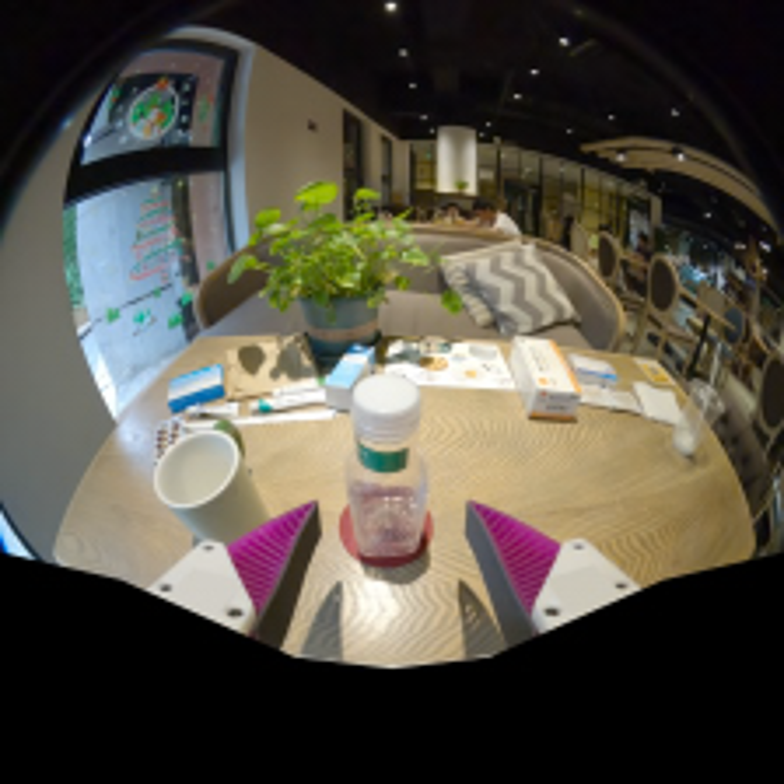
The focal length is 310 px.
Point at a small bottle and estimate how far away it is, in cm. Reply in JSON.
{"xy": [386, 470], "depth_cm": 18.2}
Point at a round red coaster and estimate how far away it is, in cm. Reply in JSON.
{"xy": [407, 558], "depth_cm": 24.3}
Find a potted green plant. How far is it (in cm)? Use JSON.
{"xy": [337, 271], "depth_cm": 40.7}
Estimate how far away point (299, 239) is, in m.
0.387
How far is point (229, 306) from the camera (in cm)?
122.2
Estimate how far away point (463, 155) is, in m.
3.727
